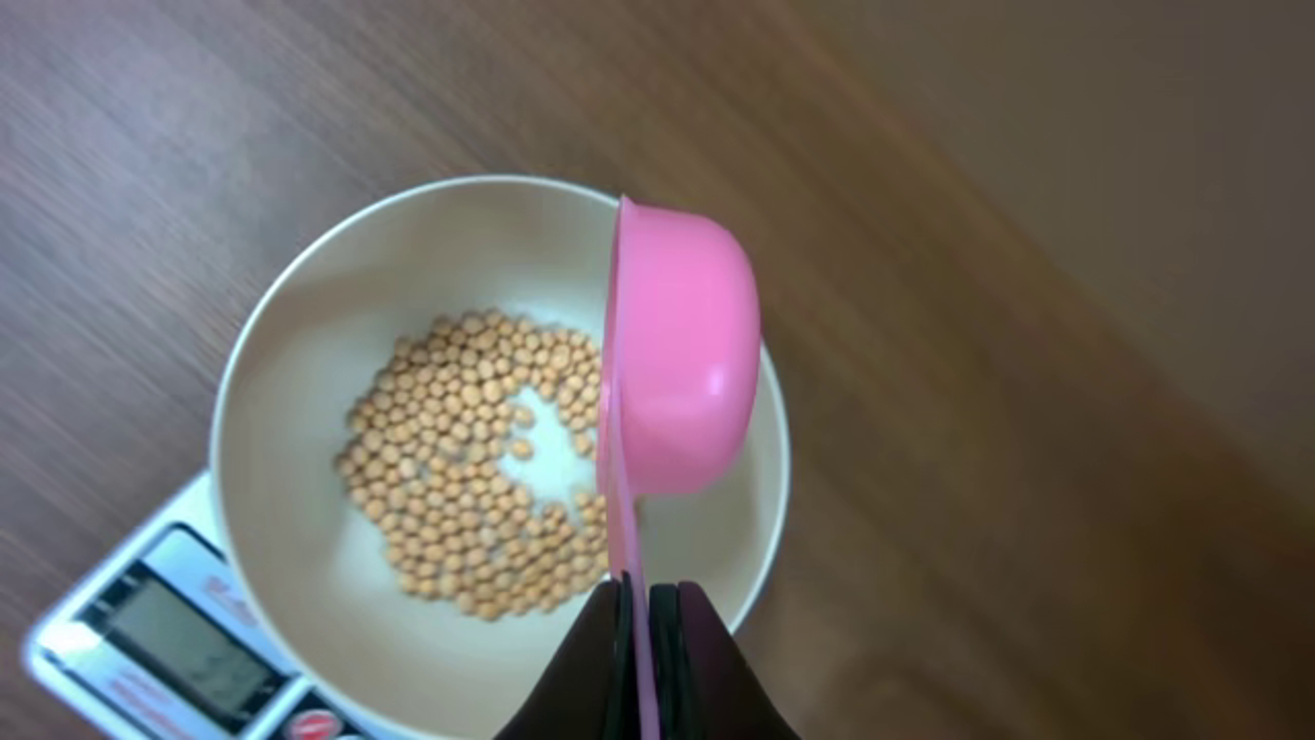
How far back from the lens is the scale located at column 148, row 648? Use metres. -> ~0.222 m
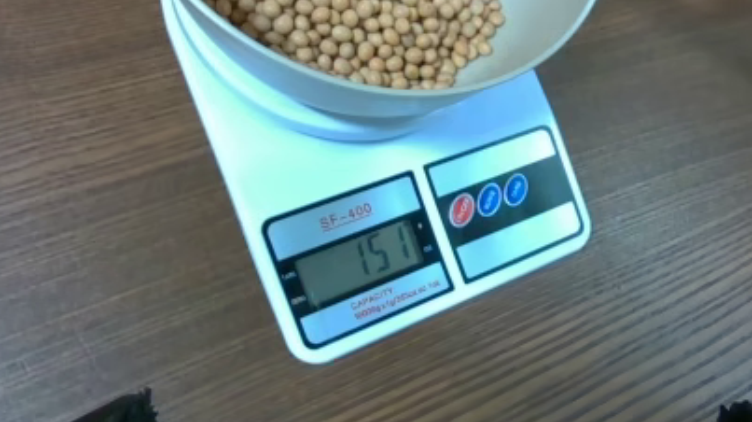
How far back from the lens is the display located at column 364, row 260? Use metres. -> ~0.255 m
